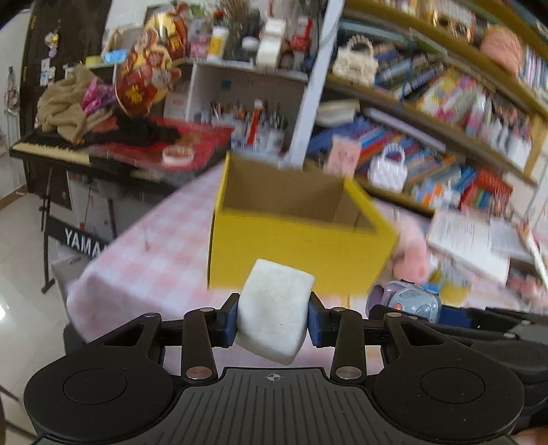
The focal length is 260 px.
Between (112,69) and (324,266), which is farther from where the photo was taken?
(112,69)

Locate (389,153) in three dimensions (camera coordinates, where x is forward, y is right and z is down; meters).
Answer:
(0.730, 0.365, -0.268)

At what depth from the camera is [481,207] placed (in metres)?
0.783

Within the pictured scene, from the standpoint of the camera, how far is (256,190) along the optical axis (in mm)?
475

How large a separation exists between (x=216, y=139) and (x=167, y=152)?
162 mm

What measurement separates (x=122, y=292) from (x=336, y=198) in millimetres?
415

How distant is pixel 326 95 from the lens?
28.51 inches

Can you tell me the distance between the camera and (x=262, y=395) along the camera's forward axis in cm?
5.2

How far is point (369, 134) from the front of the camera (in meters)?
0.740

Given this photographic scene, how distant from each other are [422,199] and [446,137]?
0.874ft

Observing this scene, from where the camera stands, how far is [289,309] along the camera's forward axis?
12.7cm

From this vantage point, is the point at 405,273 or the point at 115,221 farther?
the point at 115,221

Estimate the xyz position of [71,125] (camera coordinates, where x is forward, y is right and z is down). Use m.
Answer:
(0.615, -0.713, -0.388)

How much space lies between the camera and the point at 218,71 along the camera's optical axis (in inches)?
32.99

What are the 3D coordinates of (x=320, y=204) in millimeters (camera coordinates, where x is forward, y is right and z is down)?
(505, 91, -66)

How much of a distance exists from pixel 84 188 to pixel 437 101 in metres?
1.567

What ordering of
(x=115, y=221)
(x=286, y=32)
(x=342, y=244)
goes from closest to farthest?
1. (x=342, y=244)
2. (x=286, y=32)
3. (x=115, y=221)

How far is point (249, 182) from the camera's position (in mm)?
466

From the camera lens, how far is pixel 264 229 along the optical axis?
0.913 ft

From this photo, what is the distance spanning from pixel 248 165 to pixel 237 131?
512mm

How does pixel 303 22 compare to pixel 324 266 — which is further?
pixel 303 22

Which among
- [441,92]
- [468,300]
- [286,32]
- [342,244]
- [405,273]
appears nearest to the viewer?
[342,244]

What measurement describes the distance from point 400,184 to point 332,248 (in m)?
0.585
